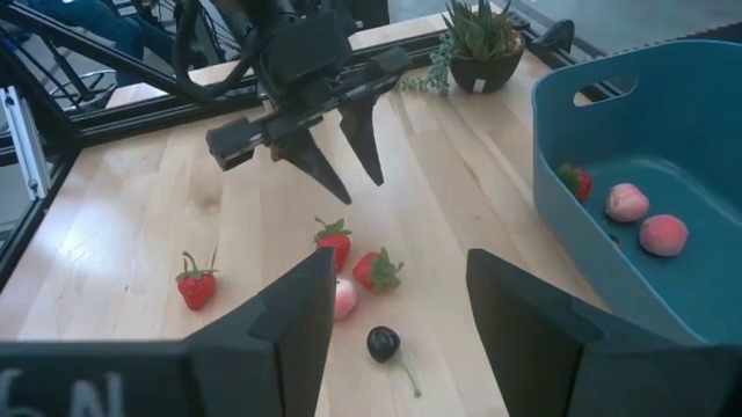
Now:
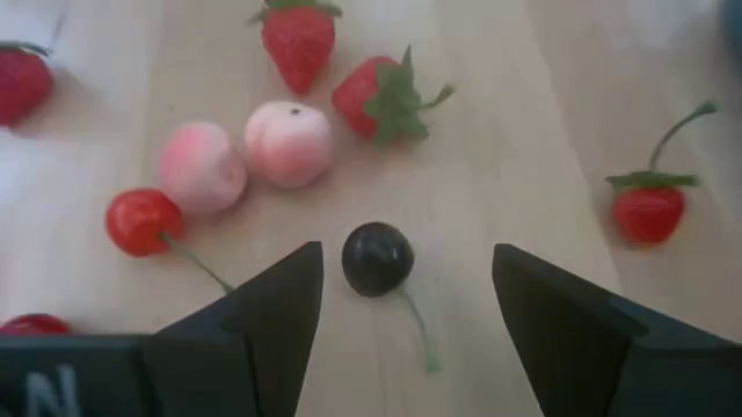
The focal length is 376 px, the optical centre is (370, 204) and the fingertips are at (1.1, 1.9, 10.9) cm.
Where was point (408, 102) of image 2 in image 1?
[387, 270]
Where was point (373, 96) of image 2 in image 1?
[370, 271]
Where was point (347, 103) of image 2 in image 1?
[359, 275]
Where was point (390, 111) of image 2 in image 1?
[378, 277]
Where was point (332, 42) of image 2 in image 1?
[349, 247]
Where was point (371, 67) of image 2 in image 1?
[367, 257]
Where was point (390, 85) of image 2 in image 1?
[376, 265]
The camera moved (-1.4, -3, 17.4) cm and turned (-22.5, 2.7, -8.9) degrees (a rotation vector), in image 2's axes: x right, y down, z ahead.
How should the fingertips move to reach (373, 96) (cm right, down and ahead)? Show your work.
Same point in image 1: (370, 271)
Lens distortion: small
With the camera's turn undone = (370, 271) rotated by (22.5, -2.7, 8.9) degrees = (353, 120)
Parallax in y = 120 - 96 = 24 px
Pixels from centre = 120 - 204 = -84 px
Depth = (focal length · move down - pixels from centre · move ahead) / parallax = (376 · (-3) - (-84) · 17.4) / 24 = (-1128 - (-1461.6)) / 24 = 333.6 / 24 = 13.9 cm
Right of the camera = (x - centre x) · depth / focal length = (373 - 370) · 13.9 / 376 = 0.1 cm
Down from the camera = (y - centre y) · depth / focal length = (96 - 204) · 13.9 / 376 = -4.0 cm
From the fingertips = (right, down, depth) - fingertips = (0.1, -4.0, 13.9) - (1.1, 1.9, 10.9) = (-1.0, -5.9, 3.0) cm
Is that point where the fingertips would close? no
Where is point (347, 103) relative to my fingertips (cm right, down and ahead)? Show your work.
Same point in image 1: (359, 275)
Lens distortion: small
With the camera's turn undone = (359, 275) rotated by (22.5, -2.7, 8.9) degrees = (342, 122)
Parallax in y = 122 - 103 = 19 px
Pixels from centre = 122 - 204 = -82 px
Depth = (focal length · move down - pixels from centre · move ahead) / parallax = (376 · (-3) - (-82) · 17.4) / 19 = (-1128 - (-1426.8)) / 19 = 298.8 / 19 = 15.7 cm
Right of the camera = (x - centre x) · depth / focal length = (347 - 370) · 15.7 / 376 = -1.0 cm
Down from the camera = (y - centre y) · depth / focal length = (103 - 204) · 15.7 / 376 = -4.2 cm
From the fingertips = (right, down, depth) - fingertips = (-1.0, -4.2, 15.7) - (1.1, 1.9, 10.9) = (-2.1, -6.1, 4.8) cm
Is that point where the fingertips would close? no
